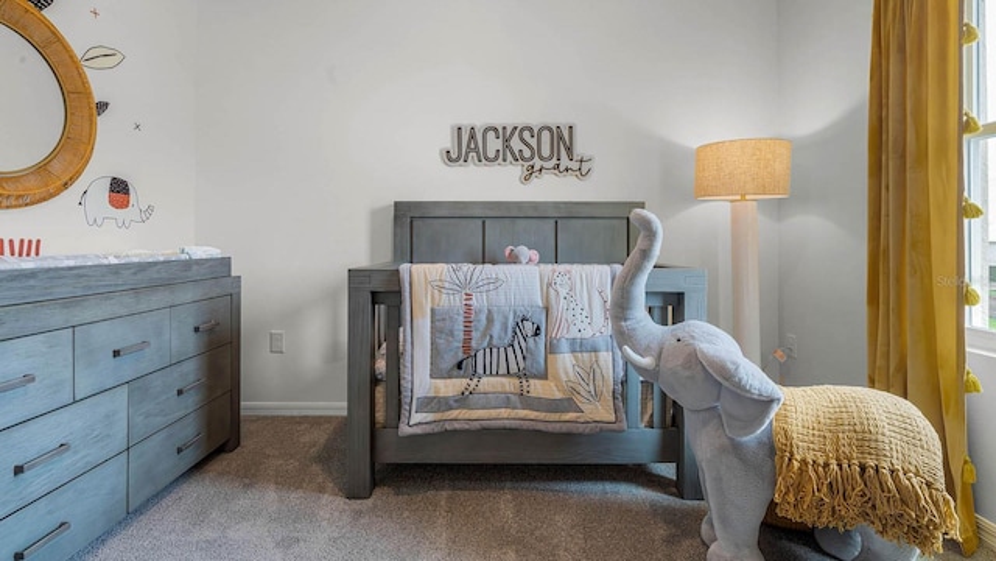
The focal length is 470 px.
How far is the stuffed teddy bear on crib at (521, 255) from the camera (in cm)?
218.7
